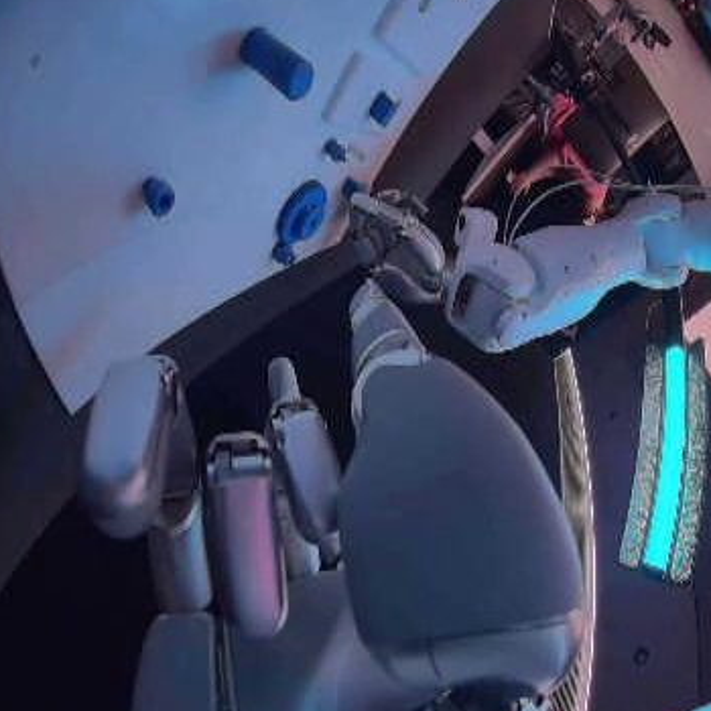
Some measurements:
So how far away from us is pixel (173, 153) in this picture? In cm, please. Round it.
approx. 11 cm
Do you think pixel (226, 281) or pixel (173, 263) is closer to the camera?
pixel (173, 263)
how far away is pixel (271, 204) from the camera in this shot
In cm, please. Round it.
approx. 22 cm
Let me know whether pixel (315, 118) is farther from the camera than 30 cm. True or false?
false
Quick check: how far is pixel (577, 454) from pixel (173, 263)? In cm, please. Round it.
approx. 222 cm
In this picture, how far from the camera is pixel (577, 395)? In cm, please. Round it.
approx. 179 cm
camera to pixel (577, 454) distance pls
In cm, please. Round it.
approx. 148 cm
